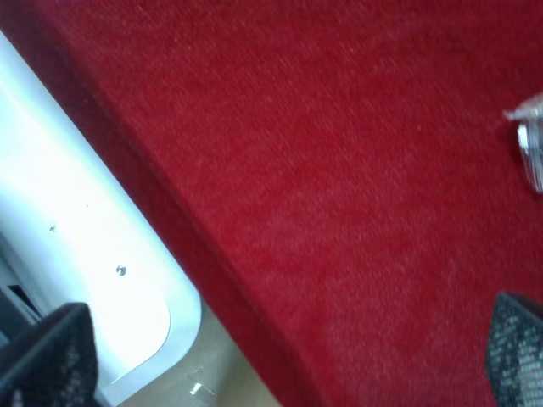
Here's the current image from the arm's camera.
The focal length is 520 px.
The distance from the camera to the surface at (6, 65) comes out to 17 in.
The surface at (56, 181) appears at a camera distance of 18 in.
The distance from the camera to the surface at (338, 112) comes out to 11 in.
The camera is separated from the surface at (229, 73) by 11 in.
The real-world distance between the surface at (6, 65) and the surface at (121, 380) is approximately 11 in.
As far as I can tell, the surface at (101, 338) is 18 in from the camera.
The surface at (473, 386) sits 12 in from the camera.
